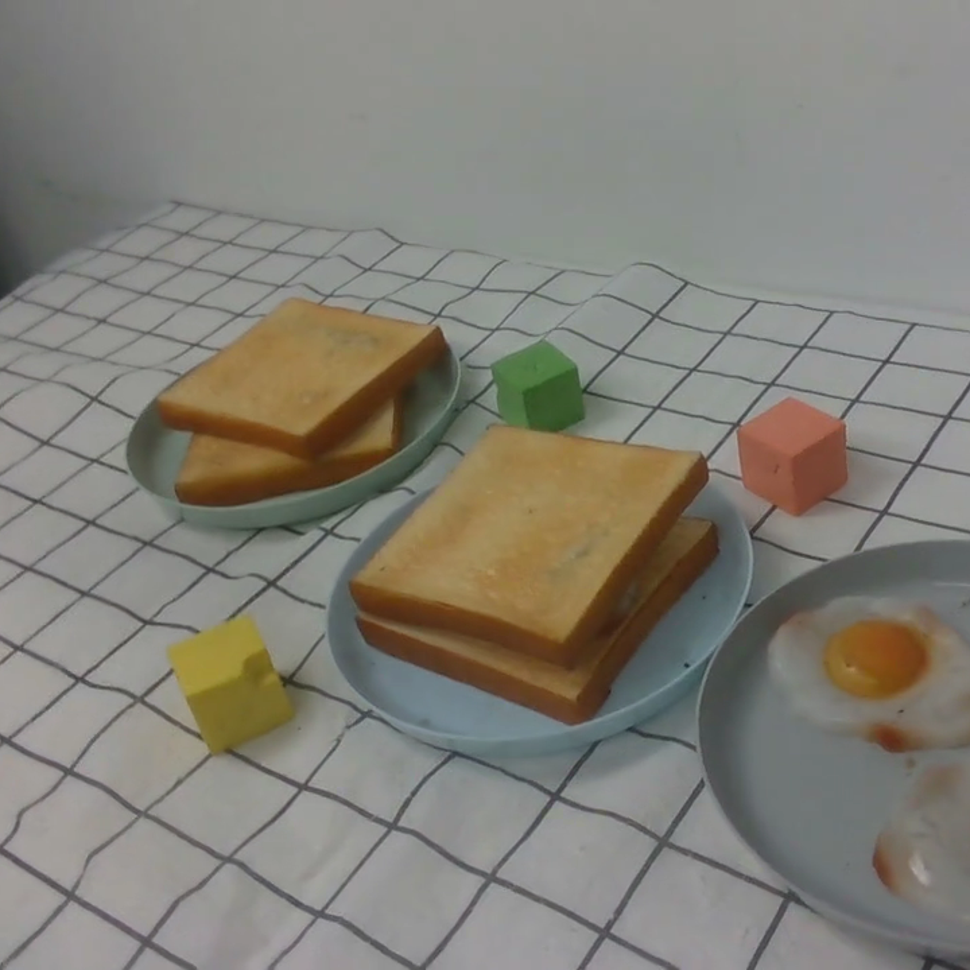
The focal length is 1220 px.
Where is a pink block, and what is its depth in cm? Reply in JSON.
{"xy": [794, 460], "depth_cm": 54.8}
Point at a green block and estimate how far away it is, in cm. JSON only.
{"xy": [536, 375], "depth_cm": 63.8}
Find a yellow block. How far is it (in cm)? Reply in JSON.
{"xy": [224, 671], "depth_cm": 49.9}
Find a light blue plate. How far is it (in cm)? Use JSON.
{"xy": [446, 712], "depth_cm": 50.4}
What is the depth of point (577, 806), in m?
0.455
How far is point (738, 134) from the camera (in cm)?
68.5
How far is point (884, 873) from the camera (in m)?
0.407
